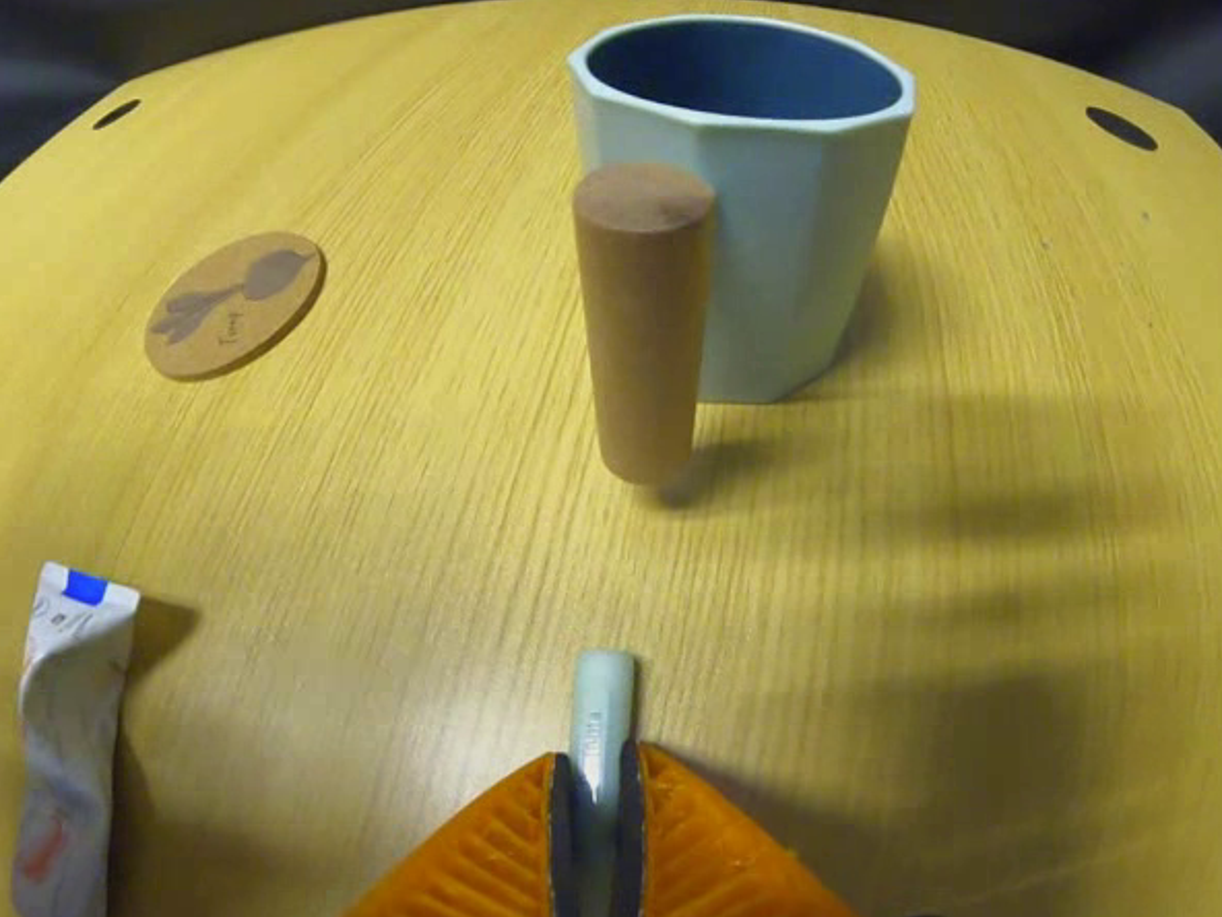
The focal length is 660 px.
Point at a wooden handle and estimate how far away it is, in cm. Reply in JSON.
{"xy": [640, 205], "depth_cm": 9.3}
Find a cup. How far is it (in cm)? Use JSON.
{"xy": [760, 102], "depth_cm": 15.6}
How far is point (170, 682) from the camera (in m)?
0.166
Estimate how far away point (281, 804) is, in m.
0.147
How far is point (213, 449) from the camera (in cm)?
20.4
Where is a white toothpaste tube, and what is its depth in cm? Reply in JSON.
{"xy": [81, 608], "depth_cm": 15.7}
